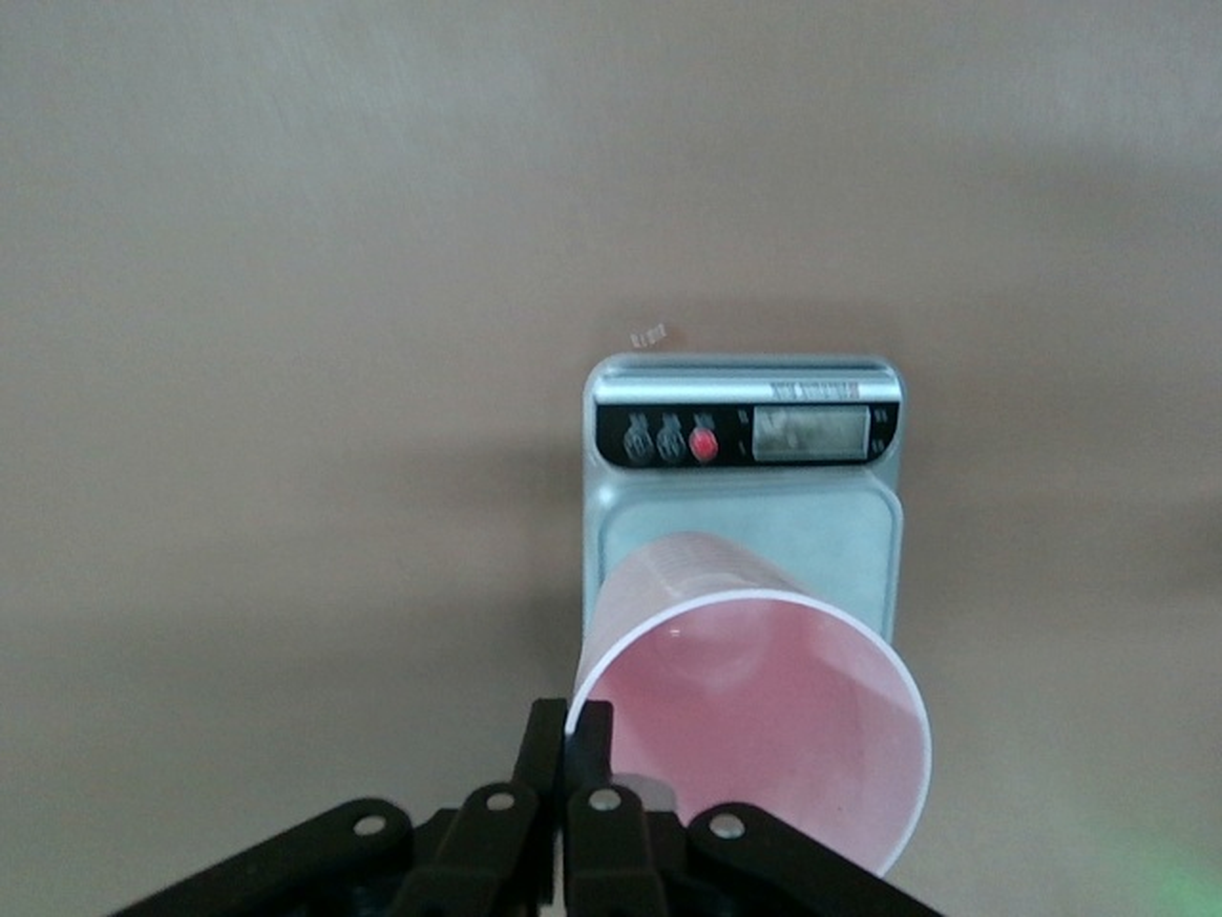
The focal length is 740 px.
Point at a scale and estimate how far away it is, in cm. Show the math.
Location: (770, 453)
Edges: (585, 493), (898, 499)
Size in the image = √((898 - 585)² + (499 - 493)²) = 313 px
True size ≈ 14.0 cm
Depth = focal length · true size / size in the image = 740 · 14.0 / 313 = 33.1 cm
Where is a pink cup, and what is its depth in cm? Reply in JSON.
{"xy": [753, 696], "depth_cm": 22.3}
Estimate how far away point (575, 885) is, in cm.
9.0
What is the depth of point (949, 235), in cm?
33.7
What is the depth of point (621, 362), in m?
0.32
